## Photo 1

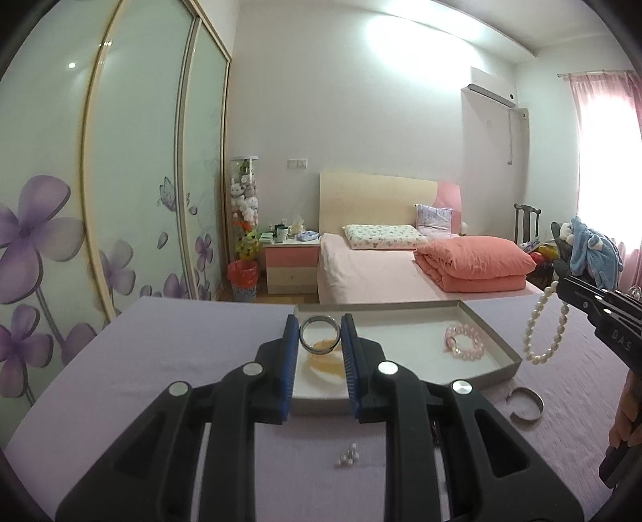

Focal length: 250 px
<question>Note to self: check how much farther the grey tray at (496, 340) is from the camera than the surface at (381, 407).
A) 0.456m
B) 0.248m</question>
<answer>B)</answer>
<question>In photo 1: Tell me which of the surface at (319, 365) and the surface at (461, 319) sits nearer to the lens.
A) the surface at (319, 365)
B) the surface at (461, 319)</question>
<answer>A)</answer>
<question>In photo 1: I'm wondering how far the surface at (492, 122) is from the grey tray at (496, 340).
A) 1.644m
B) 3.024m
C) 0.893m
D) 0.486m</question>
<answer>B)</answer>
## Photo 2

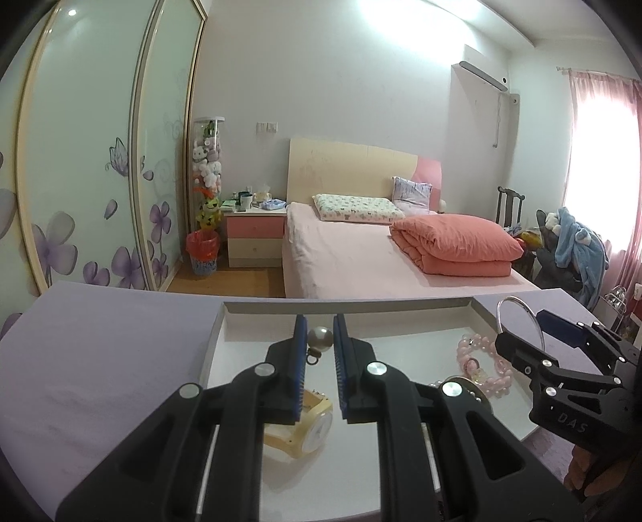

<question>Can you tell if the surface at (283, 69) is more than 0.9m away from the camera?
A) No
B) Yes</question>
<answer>B)</answer>
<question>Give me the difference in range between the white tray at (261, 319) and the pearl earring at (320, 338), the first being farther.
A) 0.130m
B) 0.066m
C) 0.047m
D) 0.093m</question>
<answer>A)</answer>
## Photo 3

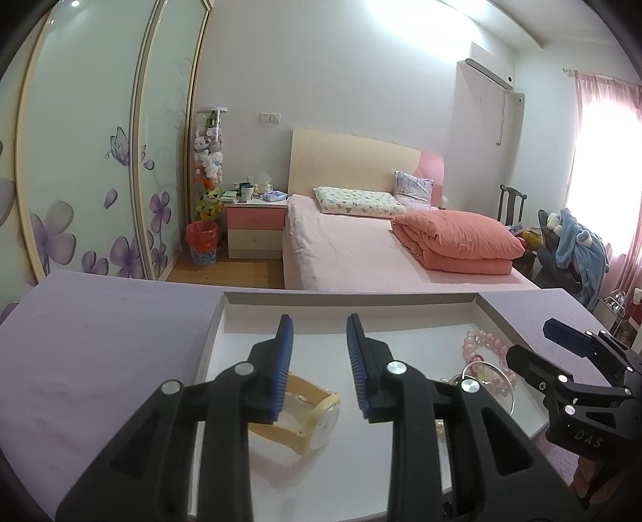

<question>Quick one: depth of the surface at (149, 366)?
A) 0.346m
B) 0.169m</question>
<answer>B)</answer>
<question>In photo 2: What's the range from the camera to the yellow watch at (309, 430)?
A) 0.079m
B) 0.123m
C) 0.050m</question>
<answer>B)</answer>
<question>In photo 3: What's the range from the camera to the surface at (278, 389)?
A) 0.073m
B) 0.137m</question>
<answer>A)</answer>
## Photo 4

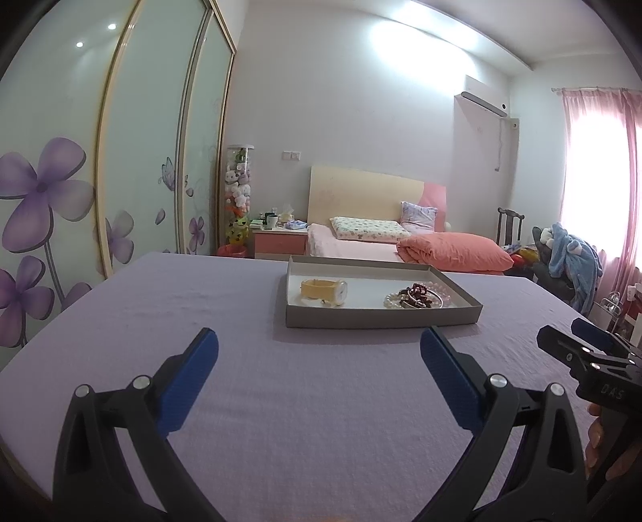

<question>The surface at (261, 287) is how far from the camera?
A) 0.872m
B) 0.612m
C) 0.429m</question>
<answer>C)</answer>
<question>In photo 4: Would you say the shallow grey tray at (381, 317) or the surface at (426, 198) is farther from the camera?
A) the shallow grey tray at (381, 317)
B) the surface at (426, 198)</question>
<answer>B)</answer>
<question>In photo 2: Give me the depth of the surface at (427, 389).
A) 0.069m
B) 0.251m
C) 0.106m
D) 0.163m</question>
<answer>A)</answer>
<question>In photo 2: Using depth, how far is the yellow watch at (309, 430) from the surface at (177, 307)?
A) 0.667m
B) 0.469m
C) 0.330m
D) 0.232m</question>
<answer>D)</answer>
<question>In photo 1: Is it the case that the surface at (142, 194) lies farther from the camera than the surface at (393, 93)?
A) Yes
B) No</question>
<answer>B)</answer>
